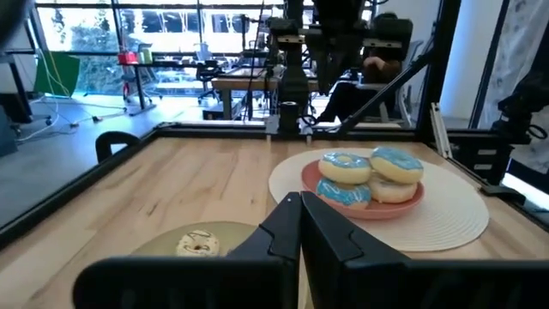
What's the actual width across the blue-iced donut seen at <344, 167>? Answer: 8.1 centimetres
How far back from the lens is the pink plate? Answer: 38.6 centimetres
